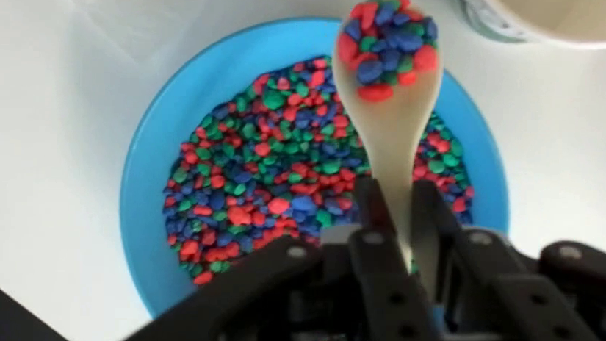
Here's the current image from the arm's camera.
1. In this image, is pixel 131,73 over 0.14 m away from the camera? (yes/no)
yes
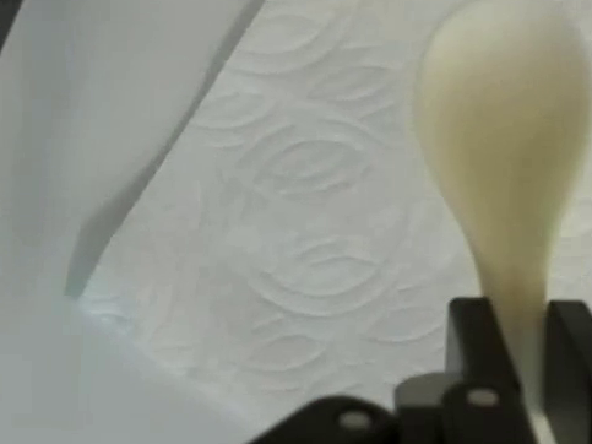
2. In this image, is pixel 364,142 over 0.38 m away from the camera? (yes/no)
no
